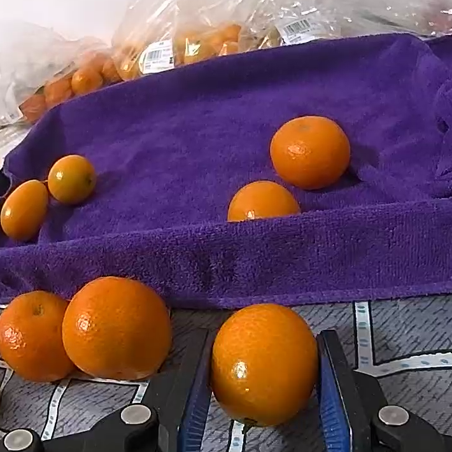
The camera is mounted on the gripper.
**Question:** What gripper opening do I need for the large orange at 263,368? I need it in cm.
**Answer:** 2.9 centimetres

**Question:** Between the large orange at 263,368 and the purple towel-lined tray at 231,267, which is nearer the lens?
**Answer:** The large orange

